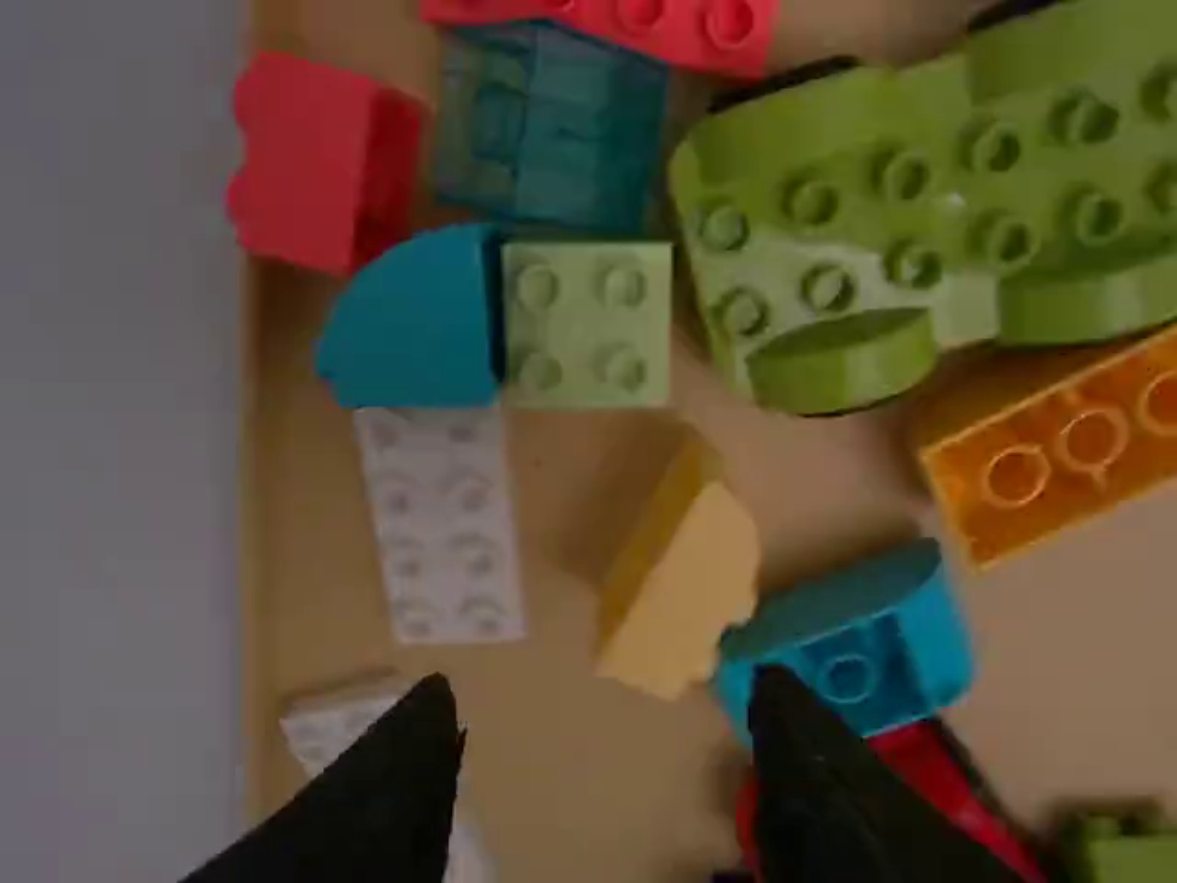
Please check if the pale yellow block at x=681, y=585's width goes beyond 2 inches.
No
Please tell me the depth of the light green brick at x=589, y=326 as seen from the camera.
5.5 inches
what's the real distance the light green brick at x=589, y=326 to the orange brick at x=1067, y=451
3.9 inches
